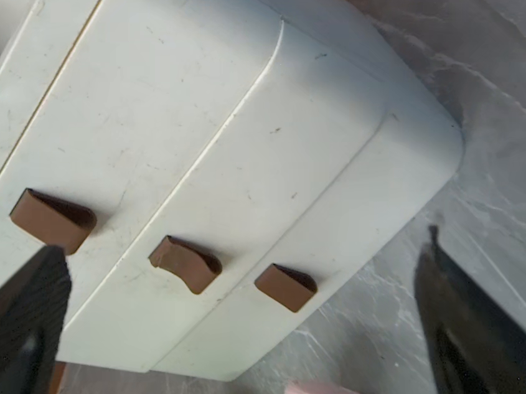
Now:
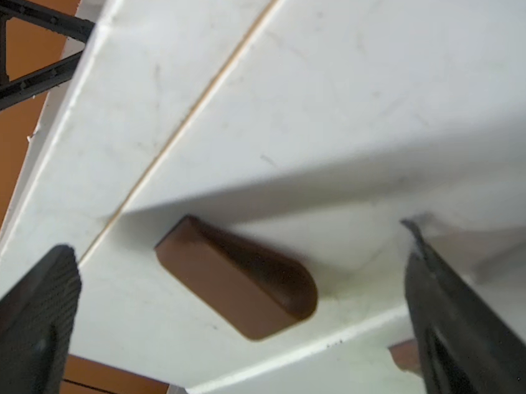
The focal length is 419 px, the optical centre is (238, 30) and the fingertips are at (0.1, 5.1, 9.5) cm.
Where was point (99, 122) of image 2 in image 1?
out of view
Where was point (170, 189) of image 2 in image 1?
[17, 173]
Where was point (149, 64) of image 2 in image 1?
[5, 110]
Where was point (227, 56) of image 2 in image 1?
[38, 104]
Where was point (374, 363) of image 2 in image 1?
[146, 274]
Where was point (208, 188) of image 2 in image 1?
[34, 176]
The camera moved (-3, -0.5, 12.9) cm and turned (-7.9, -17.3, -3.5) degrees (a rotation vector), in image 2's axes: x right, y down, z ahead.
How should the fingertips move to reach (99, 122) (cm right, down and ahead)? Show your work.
Match in image 1: out of view, so can't triangulate
Depth ~ 9.9 cm
Right of the camera ~ -3.3 cm
Down from the camera ~ 2.0 cm
Offset = (right, down, depth) - fingertips = (-3.3, 2.0, 9.9) - (0.1, 5.1, 9.5) = (-3.4, -3.1, 0.4) cm
Between the fingers? no
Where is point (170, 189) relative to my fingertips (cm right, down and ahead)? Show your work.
Match in image 1: (17, 173)
Lens distortion: small
Corrected for the turn = (17, 173) rotated by (7.9, 17.3, 3.5) degrees = (159, 92)
Disparity in y = 92 - 189 = -97 px
Pixels from centre = 92 - 30 = 62 px
Depth = (focal length * move down - pixels from centre * move ahead) / disparity = (419 * (-0.5) - 62 * 12.9) / (-97) = (-209.5 - 799.8) / (-97) = -1009.3 / (-97) = 10.4 cm
Right of the camera ~ -1.7 cm
Down from the camera ~ 3.7 cm
Offset = (right, down, depth) - fingertips = (-1.7, 3.7, 10.4) - (0.1, 5.1, 9.5) = (-1.8, -1.4, 0.9) cm
Between the fingers? maybe
